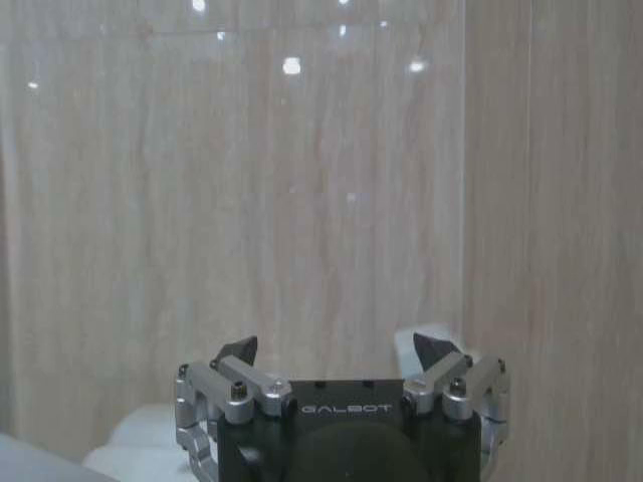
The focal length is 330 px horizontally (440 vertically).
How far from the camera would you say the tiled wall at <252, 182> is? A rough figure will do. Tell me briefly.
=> Roughly 28 in.
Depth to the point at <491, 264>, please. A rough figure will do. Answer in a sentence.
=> The camera is 22 in from the point at <491, 264>.
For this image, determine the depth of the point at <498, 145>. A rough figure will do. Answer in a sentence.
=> Its depth is about 21 in.
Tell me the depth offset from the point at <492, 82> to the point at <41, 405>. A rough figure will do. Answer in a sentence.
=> The point at <41, 405> sits 9 in further back.
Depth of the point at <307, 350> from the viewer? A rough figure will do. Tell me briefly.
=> Estimated at 28 in.
